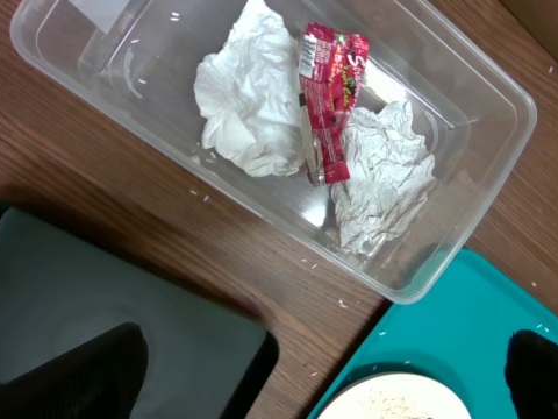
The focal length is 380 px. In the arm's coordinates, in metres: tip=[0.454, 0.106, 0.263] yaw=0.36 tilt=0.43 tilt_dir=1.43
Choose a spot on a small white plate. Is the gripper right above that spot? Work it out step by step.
Small white plate: pixel (394, 395)
Going straight down, the gripper lands at: (265, 224)
Gap right in the picture ≈ 0.131 m
Gap up in the picture ≈ -0.180 m
Picture right, in the arm's axes = (cos(yaw), sin(yaw)) = (cos(0.36), sin(0.36)) = (0.936, 0.352)
Picture up, in the arm's axes = (-sin(yaw), cos(yaw)) = (-0.352, 0.936)
Move = gap right · picture right + gap up · picture up = 0.131 · (0.936, 0.352) + (-0.180) · (-0.352, 0.936) = (0.186, -0.122) m
Target = tip + move = (0.454, 0.106) + (0.186, -0.122) = (0.640, -0.016) m
Length of the move = √(0.186² + (-0.122)²) = 0.222 m
Lined up (within 0.02 m)? 0.222 ≥ 0.02, so no
